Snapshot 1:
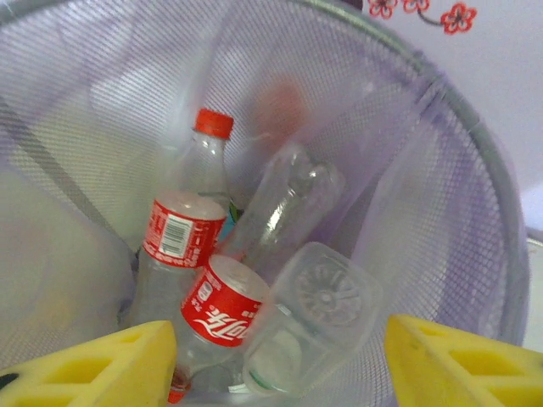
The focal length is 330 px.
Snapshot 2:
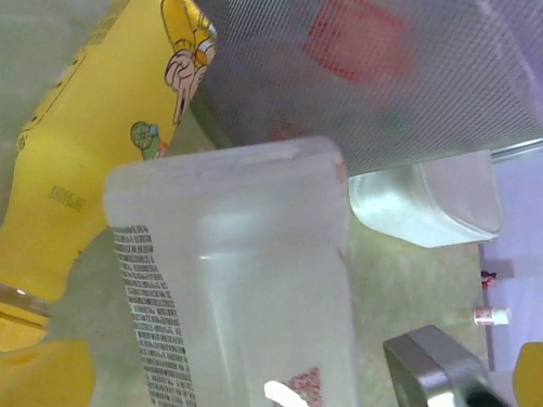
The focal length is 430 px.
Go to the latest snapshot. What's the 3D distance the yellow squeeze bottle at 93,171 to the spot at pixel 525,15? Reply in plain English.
I'd say 20.9 centimetres.
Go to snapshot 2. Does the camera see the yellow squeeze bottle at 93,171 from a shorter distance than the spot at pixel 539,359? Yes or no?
no
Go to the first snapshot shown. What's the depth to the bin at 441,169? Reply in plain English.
Estimated at 17.6 centimetres.
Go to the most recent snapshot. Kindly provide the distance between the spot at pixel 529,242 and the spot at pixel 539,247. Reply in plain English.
I'd say 1.8 centimetres.
